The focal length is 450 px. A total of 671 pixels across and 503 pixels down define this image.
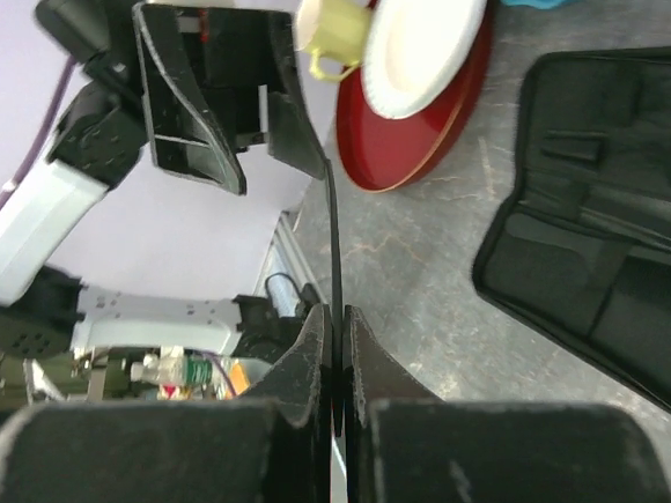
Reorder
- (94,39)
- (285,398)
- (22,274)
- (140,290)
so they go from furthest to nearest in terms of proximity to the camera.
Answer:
(140,290) → (22,274) → (94,39) → (285,398)

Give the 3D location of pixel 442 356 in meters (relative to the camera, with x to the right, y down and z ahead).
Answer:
(0.113, 0.111, 0.473)

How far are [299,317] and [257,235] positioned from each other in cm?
28.7

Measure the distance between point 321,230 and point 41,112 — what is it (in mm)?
458

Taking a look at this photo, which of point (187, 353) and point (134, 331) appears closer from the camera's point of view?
point (134, 331)

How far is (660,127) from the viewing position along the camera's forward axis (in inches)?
10.99

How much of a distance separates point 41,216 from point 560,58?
0.452 m

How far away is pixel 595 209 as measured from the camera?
328mm

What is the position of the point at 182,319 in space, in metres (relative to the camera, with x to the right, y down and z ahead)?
(-0.192, 0.086, 0.570)

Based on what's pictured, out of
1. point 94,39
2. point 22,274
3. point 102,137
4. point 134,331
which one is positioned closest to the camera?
point 94,39

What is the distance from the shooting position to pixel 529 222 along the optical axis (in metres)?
0.378

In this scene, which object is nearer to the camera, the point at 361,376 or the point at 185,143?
the point at 361,376

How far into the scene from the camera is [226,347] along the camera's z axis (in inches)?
23.83

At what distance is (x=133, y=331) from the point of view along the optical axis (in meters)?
0.543

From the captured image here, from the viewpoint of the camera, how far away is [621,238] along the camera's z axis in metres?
0.308

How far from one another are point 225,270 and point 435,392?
2.008 ft

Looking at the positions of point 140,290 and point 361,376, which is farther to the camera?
point 140,290

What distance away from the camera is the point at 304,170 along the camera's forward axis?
313 mm

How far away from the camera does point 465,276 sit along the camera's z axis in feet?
1.487

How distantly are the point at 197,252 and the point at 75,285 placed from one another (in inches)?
15.51

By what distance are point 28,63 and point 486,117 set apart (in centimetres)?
62.5

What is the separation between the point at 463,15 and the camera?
1.440 feet

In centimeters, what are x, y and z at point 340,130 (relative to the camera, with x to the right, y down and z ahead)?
(0.8, -18.4, 68.6)
